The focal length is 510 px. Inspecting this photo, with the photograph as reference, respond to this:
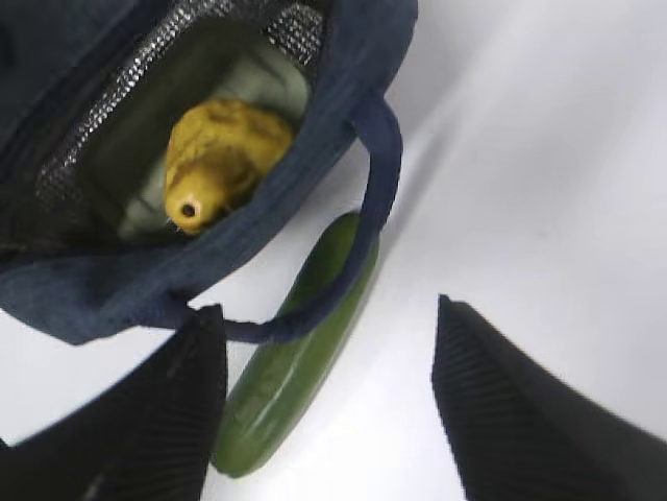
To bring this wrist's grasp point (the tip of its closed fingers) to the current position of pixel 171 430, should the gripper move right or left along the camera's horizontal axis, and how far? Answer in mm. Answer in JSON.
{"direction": "left", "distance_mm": 25}

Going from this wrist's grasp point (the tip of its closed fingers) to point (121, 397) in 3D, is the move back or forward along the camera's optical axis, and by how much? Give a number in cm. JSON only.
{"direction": "back", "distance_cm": 4.2}

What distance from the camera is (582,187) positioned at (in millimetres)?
317

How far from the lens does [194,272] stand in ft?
0.594

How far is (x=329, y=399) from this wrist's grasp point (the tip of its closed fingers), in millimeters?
223

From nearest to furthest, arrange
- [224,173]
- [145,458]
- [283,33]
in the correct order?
[145,458] < [224,173] < [283,33]

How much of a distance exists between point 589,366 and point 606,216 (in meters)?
0.090

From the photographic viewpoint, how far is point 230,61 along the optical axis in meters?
0.286

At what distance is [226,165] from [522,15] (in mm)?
238

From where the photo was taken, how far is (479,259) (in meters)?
0.323

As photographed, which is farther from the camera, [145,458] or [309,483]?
[309,483]

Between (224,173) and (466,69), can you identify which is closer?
(224,173)

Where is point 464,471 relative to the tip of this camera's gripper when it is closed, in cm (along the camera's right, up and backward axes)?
(2.7, -2.2, 1.9)

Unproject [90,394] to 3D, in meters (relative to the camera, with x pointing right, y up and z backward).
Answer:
(-0.170, -0.112, -0.357)

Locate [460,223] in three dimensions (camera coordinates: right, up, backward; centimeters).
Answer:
(8.0, 0.5, -32.8)

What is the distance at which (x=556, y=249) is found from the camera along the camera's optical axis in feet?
1.034

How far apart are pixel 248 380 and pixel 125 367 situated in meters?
0.116

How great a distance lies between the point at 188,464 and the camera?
9.3cm

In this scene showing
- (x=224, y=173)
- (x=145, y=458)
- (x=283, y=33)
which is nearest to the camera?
(x=145, y=458)

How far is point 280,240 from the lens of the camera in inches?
13.70

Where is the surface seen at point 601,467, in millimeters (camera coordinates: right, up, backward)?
(32, -28, -61)

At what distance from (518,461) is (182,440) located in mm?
55

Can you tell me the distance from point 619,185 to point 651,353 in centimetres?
10.0

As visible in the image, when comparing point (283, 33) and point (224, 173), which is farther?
point (283, 33)

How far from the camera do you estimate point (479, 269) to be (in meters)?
0.322

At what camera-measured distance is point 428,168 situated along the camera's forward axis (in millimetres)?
336

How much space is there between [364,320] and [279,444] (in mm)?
89
